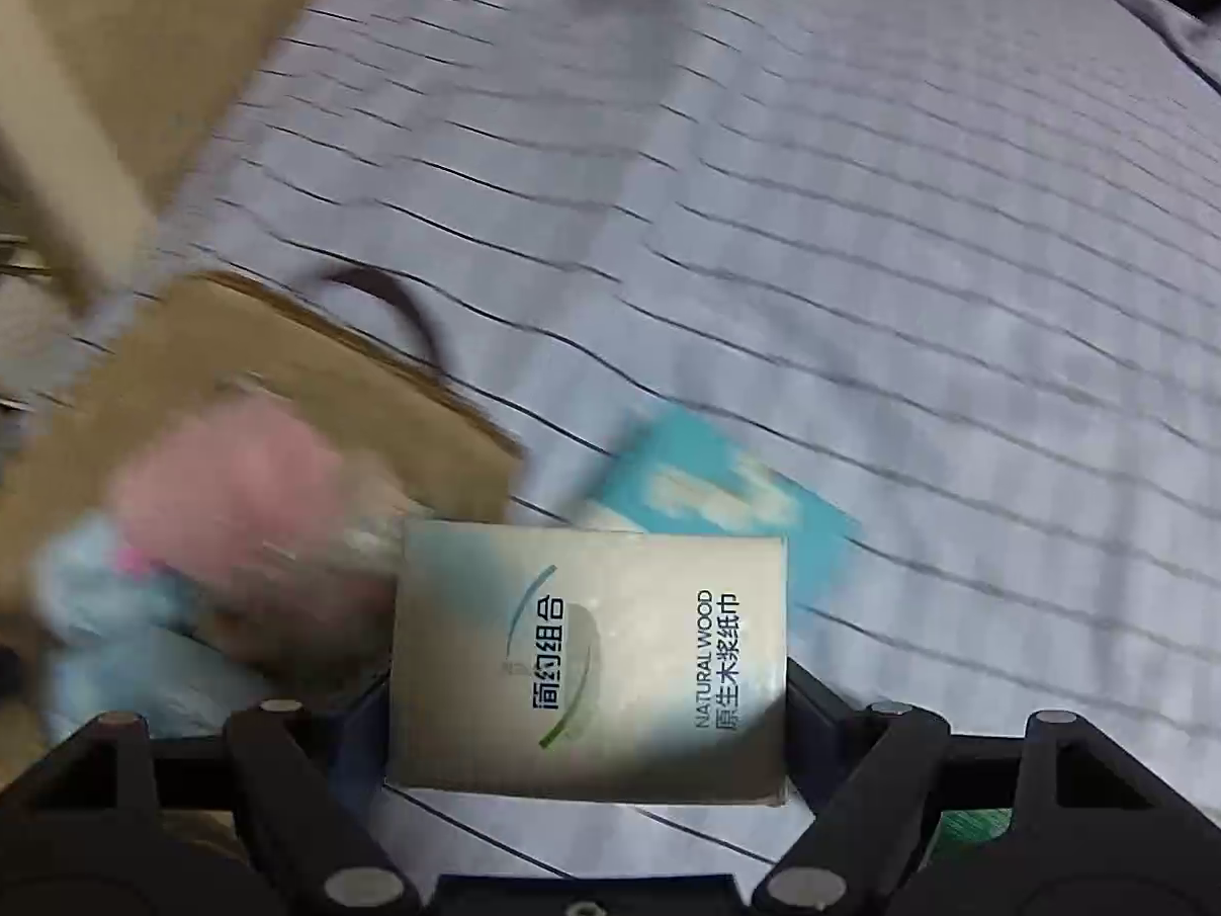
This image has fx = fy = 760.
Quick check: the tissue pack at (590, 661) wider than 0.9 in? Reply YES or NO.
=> YES
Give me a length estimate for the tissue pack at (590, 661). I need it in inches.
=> 2.5 in
